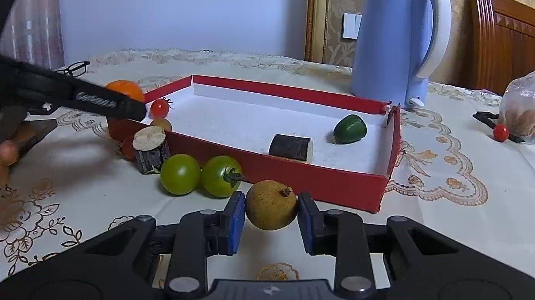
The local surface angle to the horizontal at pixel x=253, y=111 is 2°.
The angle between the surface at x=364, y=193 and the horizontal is 89°.
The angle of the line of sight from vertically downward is 61°.
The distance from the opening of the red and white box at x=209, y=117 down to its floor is 0.032m.
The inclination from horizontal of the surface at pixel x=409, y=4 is 85°.
